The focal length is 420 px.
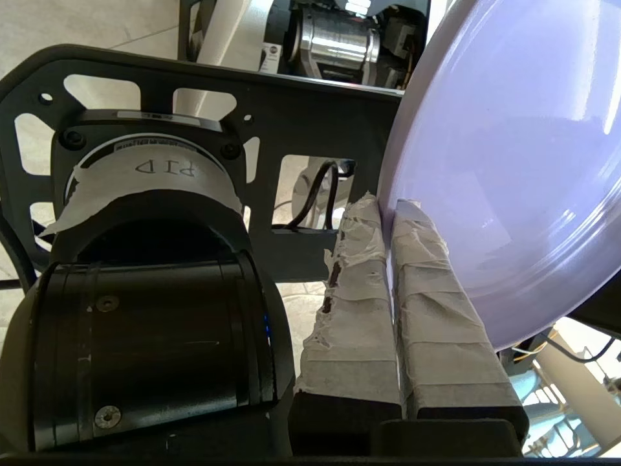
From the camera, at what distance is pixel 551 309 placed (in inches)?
8.16

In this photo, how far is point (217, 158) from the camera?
0.805 feet

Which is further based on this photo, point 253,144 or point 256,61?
point 256,61

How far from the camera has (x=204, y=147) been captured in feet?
0.79

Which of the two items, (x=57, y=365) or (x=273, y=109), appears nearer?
(x=57, y=365)

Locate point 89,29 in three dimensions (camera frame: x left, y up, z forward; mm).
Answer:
(441, 409, 890)

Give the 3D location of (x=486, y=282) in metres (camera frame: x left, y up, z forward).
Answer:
(-0.089, -0.025, 0.205)

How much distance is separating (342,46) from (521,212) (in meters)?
0.72

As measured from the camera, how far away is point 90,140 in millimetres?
225

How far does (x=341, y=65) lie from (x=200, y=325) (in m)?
0.81

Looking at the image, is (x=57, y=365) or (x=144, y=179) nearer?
(x=57, y=365)

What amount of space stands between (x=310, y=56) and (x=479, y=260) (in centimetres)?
70.2

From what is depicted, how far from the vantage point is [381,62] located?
2.908 feet

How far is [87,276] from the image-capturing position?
5.48 inches

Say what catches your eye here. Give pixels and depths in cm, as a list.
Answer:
- purple plate (557, 162): 18.6 cm

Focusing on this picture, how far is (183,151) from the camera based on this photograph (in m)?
0.22

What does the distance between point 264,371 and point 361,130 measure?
19.1 centimetres

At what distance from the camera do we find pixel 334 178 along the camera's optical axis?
0.30 meters
